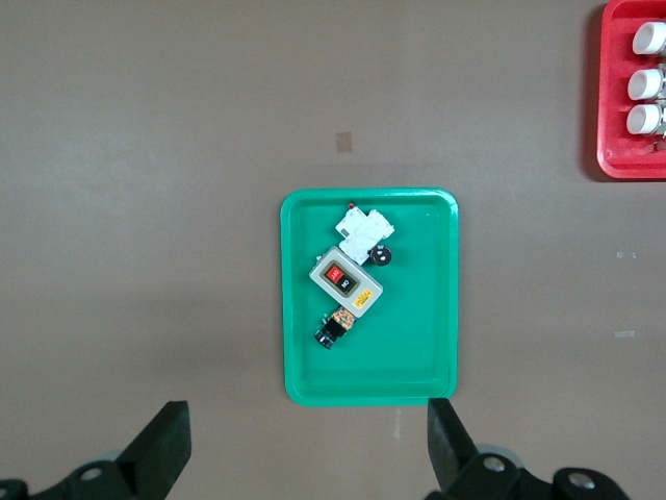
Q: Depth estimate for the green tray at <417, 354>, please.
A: 636 millimeters.
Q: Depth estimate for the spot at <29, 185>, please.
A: 617 millimeters.
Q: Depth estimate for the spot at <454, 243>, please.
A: 601 millimeters.
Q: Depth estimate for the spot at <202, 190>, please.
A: 617 millimeters.
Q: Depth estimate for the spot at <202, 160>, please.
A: 614 millimeters.
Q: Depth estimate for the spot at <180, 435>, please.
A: 142 millimeters.
